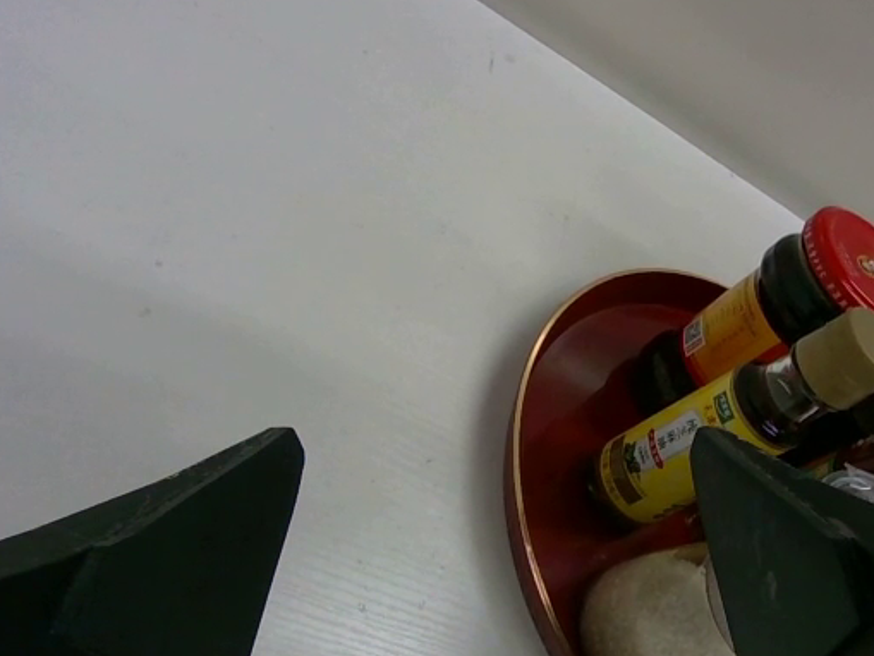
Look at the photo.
State the lateral offset of the tray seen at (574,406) with respect to the gripper tips. Roughly is fine. Answer in a sentence. I need to move sideways to line up with the tray, and the move is 36 millimetres to the right.
What's the approach distance from the fingertips to the tray? Roughly is fine. Answer in a sentence. In the gripper's forward direction, the gap from the tips to the tray measures 125 millimetres.
